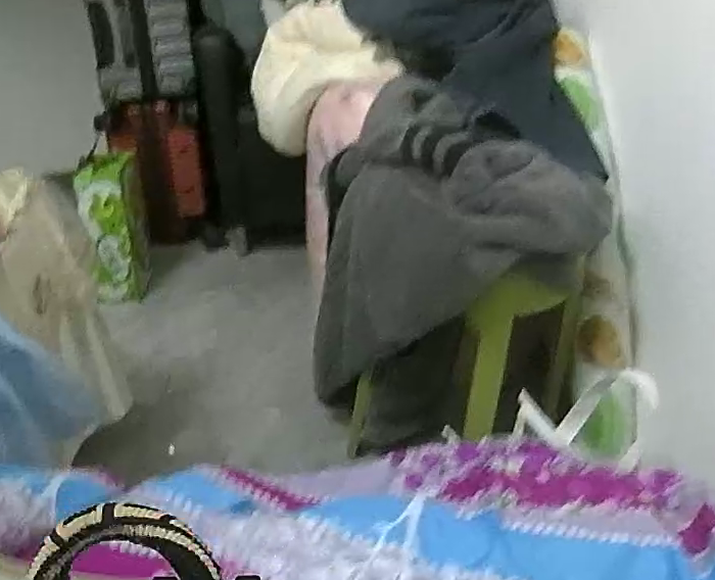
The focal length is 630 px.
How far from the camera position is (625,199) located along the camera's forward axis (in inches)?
36.51

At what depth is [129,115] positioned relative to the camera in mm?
1530

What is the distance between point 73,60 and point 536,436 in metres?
1.967

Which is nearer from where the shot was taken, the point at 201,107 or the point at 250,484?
the point at 250,484

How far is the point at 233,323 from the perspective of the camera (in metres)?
1.429

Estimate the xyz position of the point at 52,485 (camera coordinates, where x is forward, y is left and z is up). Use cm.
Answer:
(43.4, 23.8, -15.0)

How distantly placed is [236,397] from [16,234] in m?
0.617

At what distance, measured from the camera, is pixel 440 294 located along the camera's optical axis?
752mm

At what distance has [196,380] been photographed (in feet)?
4.089

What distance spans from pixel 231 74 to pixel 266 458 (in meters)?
0.916

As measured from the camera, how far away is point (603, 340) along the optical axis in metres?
0.879

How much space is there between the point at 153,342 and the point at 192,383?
184 mm

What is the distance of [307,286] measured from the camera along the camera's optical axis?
1572 millimetres

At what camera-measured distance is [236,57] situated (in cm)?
143.2

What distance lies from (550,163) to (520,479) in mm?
461

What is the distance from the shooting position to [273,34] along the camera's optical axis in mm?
1301

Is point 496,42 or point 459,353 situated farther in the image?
point 496,42

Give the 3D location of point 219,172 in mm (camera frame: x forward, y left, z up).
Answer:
(1570, 339, 308)

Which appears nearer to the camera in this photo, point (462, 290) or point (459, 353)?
point (462, 290)

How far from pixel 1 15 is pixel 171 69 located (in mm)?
919

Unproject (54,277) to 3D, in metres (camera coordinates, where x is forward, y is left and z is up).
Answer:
(0.778, 0.401, 0.029)

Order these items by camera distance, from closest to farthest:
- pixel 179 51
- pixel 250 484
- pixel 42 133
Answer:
pixel 250 484, pixel 179 51, pixel 42 133

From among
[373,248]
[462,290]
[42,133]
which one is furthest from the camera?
[42,133]
